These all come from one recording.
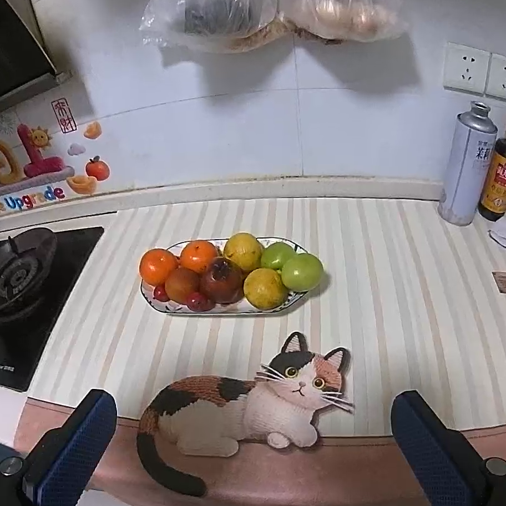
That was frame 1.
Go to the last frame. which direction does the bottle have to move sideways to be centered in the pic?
Left
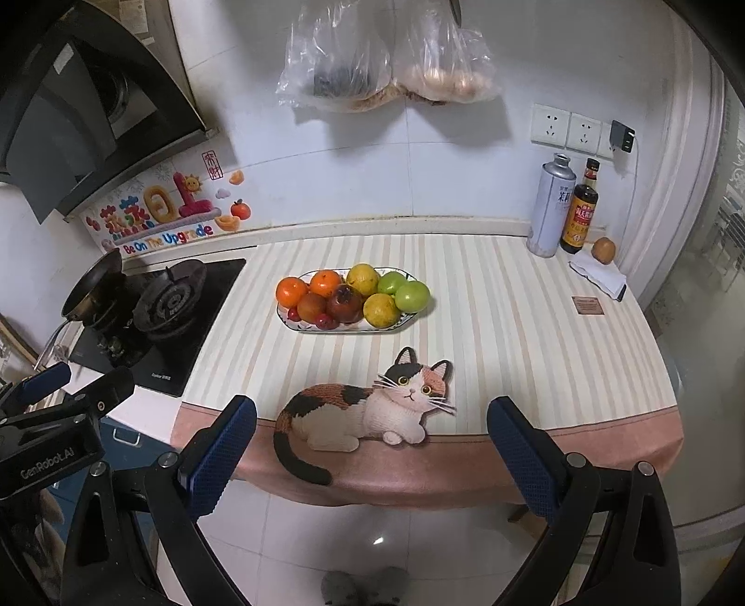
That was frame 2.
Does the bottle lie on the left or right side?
Right
